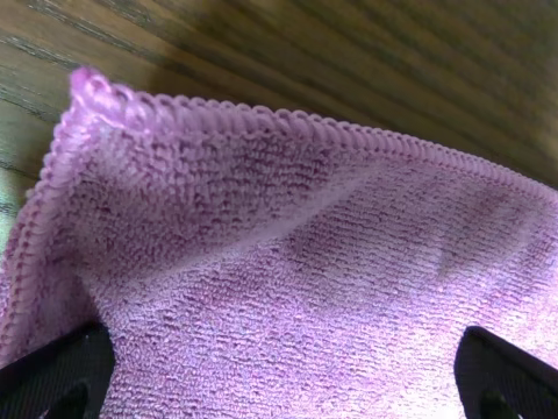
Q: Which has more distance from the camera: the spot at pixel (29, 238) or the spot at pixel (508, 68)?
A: spot at pixel (508, 68)
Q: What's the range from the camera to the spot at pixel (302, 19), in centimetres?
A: 8.6
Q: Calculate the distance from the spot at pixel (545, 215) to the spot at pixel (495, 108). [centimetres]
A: 4.4
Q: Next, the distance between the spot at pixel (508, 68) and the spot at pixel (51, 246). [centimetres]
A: 12.6
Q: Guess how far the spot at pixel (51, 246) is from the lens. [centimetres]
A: 7.8
